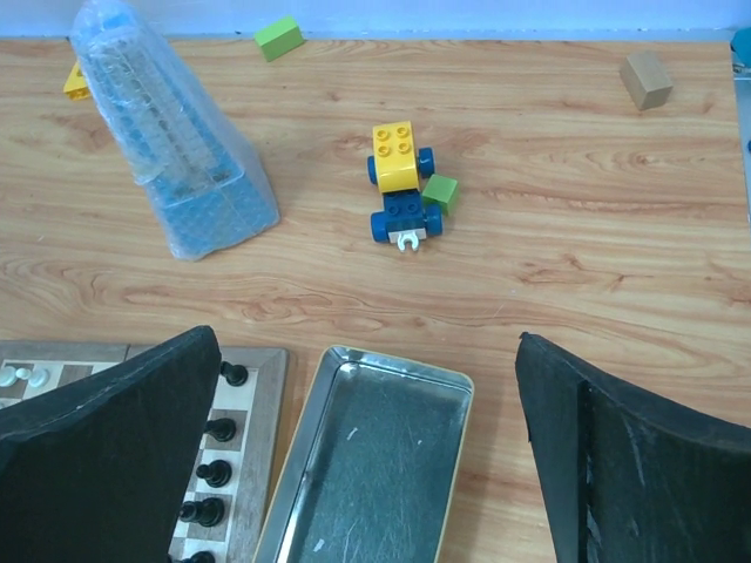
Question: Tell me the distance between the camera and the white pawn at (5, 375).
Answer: 432mm

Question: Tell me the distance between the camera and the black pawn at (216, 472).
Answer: 366mm

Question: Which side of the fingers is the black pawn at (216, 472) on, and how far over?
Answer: 118mm left

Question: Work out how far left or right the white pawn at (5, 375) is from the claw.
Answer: 324mm left

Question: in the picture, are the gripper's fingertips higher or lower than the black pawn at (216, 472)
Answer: higher

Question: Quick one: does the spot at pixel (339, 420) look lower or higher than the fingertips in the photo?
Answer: lower

